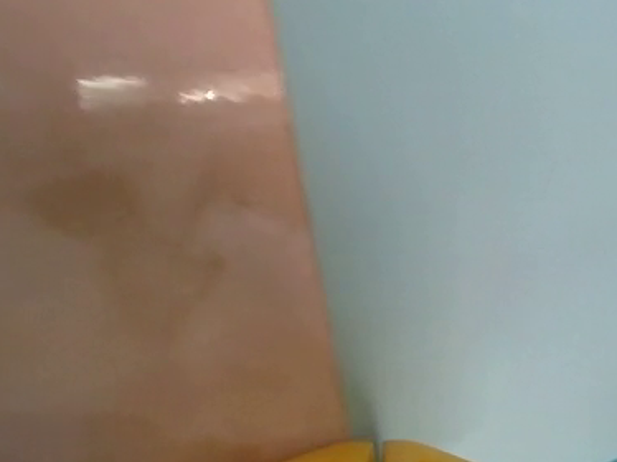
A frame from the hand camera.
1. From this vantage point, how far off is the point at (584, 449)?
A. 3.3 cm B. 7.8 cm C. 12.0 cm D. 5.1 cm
C. 12.0 cm
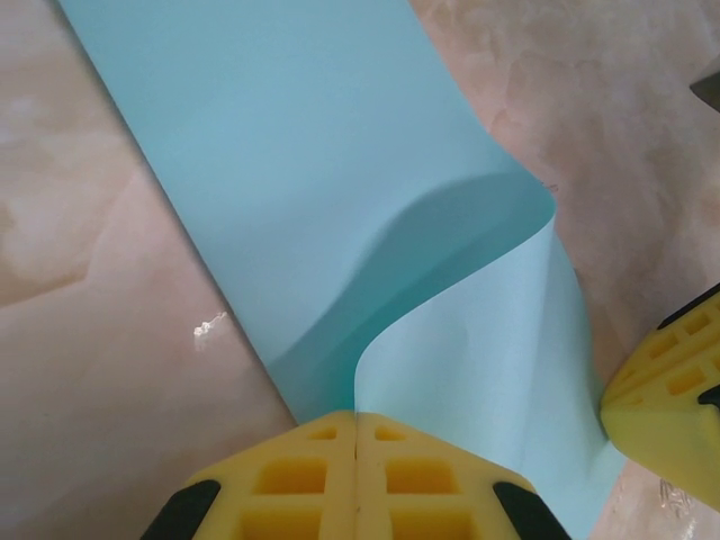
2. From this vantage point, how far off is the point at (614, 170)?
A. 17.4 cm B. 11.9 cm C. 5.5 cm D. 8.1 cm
A. 17.4 cm
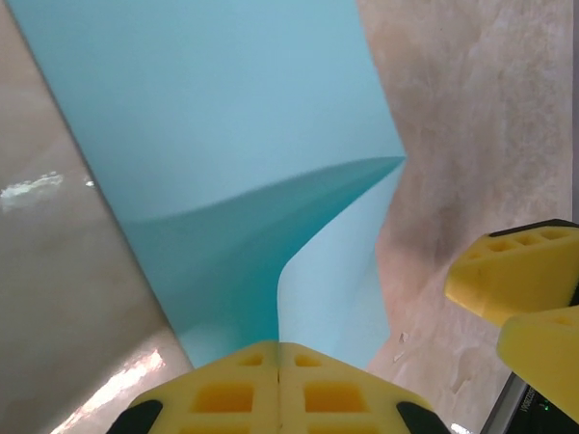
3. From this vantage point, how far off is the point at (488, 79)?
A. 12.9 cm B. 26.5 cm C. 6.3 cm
B. 26.5 cm
